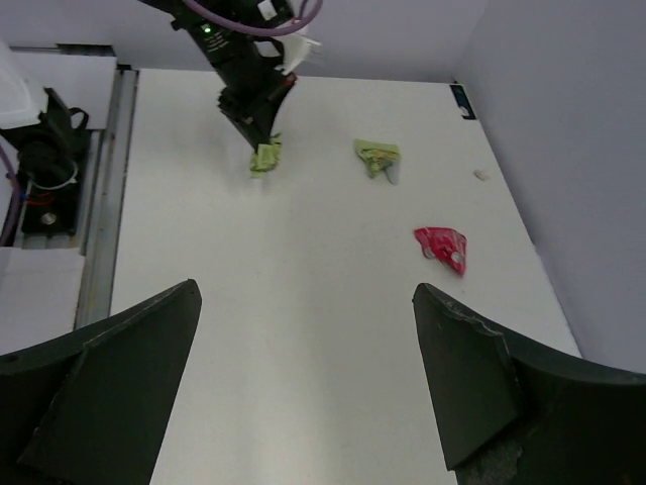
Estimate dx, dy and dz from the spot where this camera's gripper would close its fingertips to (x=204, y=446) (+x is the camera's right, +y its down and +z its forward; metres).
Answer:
(-0.139, 0.224, 0.329)

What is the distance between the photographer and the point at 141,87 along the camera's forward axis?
746mm

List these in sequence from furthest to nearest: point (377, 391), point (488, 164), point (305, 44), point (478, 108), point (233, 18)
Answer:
point (478, 108) > point (488, 164) > point (377, 391) > point (305, 44) > point (233, 18)

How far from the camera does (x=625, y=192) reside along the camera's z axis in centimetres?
54.6

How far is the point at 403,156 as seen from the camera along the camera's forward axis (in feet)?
2.525

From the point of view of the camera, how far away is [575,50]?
0.613m

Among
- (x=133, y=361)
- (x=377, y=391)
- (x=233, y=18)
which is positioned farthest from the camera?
(x=377, y=391)

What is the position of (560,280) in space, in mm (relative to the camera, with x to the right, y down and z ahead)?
(404, 54, 667)

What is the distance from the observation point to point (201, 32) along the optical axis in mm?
428

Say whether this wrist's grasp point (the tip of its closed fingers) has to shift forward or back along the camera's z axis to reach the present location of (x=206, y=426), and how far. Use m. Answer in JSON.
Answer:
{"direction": "forward", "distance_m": 0.339}

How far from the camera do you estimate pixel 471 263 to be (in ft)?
2.212

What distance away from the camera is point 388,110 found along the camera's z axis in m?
0.827

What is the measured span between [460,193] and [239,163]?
1.356ft

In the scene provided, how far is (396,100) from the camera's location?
2.780 feet

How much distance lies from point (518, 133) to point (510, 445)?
793 millimetres

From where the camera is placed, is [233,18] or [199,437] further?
[199,437]

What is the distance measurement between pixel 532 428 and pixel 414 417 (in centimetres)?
51.5

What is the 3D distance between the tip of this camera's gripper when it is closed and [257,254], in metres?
0.476

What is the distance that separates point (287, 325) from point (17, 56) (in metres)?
0.709

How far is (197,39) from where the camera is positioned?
0.437 m

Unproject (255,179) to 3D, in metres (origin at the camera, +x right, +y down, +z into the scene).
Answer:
(-0.117, -0.120, 0.685)

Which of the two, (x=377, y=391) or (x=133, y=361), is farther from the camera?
(x=377, y=391)

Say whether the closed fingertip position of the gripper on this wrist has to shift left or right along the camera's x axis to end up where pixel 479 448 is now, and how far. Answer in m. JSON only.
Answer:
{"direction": "right", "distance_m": 0.042}

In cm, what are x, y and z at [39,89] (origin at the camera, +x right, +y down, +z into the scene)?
(-36.0, -20.2, 49.6)

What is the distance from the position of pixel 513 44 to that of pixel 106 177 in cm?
77.1

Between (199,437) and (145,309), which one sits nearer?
(145,309)

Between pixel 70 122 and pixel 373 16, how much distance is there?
1.927 feet
